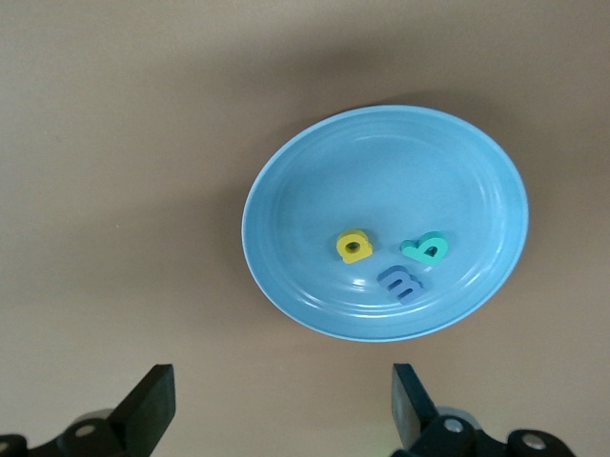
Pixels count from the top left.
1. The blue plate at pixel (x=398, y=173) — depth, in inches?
10.0 inches
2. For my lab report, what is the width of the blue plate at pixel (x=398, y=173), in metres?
0.192 metres
